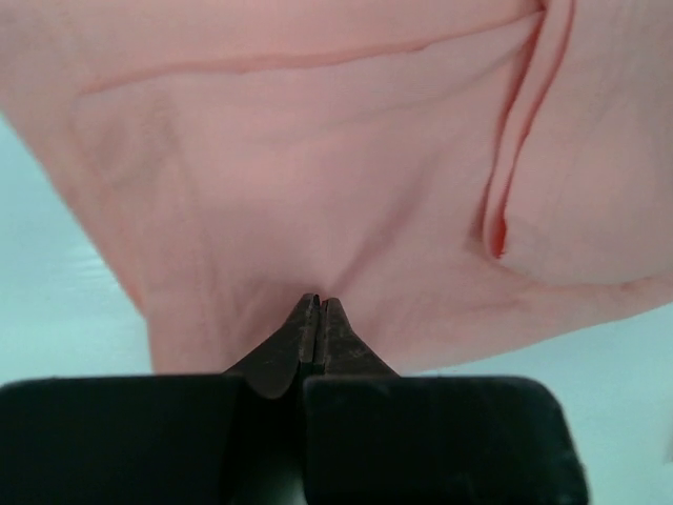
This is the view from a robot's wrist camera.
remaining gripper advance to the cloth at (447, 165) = 4 cm.
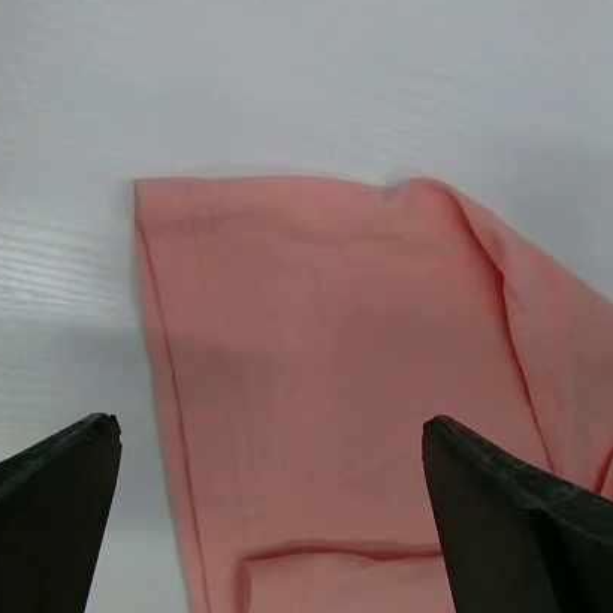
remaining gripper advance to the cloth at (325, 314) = 8 cm.
